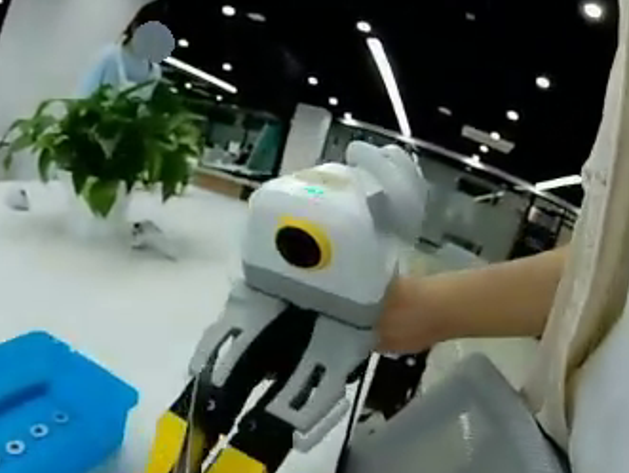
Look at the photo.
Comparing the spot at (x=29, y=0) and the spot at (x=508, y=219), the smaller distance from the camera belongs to the spot at (x=29, y=0).
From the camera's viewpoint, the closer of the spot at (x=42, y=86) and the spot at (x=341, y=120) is the spot at (x=42, y=86).
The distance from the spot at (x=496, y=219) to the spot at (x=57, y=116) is 5.0 m.
